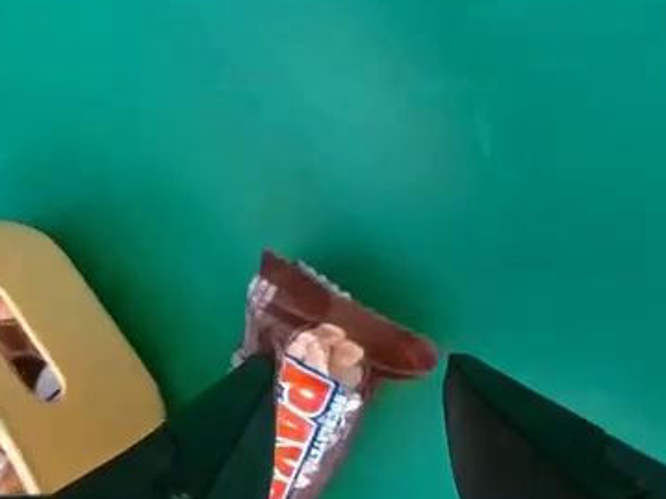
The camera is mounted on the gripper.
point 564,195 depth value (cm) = 13
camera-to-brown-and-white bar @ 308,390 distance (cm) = 13
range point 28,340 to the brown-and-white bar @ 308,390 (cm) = 7
